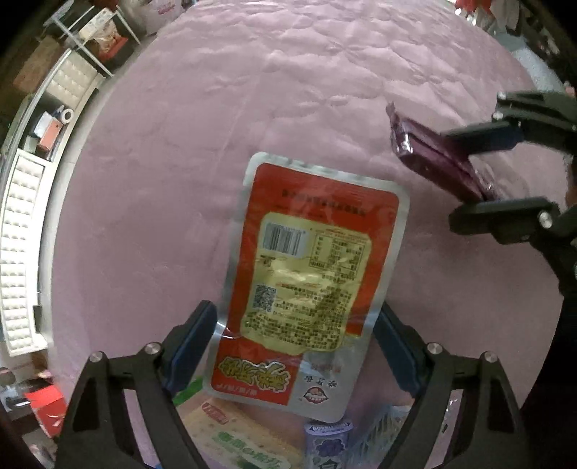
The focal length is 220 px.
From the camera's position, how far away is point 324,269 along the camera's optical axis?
0.342 ft

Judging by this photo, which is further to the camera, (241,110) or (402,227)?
(241,110)

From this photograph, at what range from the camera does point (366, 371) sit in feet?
0.353

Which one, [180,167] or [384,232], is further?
[180,167]

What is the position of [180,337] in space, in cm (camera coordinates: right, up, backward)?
(-4.4, -3.8, -7.4)

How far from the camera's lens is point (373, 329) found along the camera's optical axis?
0.101 meters

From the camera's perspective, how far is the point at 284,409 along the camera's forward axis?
0.100 m

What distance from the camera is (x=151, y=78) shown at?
13.1 centimetres

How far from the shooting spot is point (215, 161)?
0.396 feet

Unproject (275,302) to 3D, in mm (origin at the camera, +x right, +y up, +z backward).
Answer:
(-8, -30, -105)

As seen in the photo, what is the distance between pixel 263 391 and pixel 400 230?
112 millimetres

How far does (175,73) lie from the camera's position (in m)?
0.130

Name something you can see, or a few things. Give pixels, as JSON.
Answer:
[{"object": "green cracker pack", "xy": [231, 433]}, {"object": "purple can", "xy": [326, 444]}]

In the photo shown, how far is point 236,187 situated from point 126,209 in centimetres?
8.5

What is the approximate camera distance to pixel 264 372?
4.00 inches

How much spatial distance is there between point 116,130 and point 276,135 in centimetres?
14.9

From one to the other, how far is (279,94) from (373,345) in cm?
16.4
